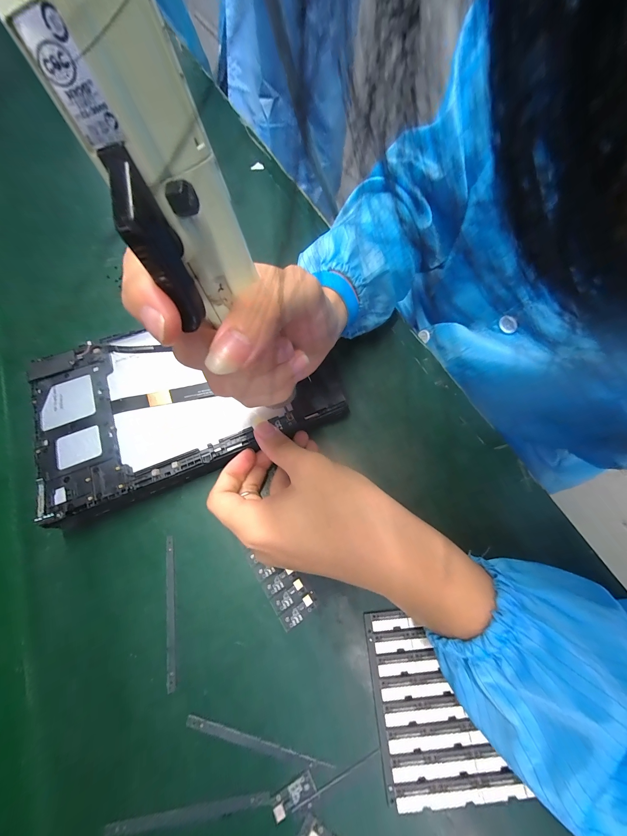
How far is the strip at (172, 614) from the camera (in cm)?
19.6
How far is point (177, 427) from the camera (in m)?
0.227
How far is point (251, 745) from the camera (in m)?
0.166
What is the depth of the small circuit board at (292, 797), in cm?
16.0
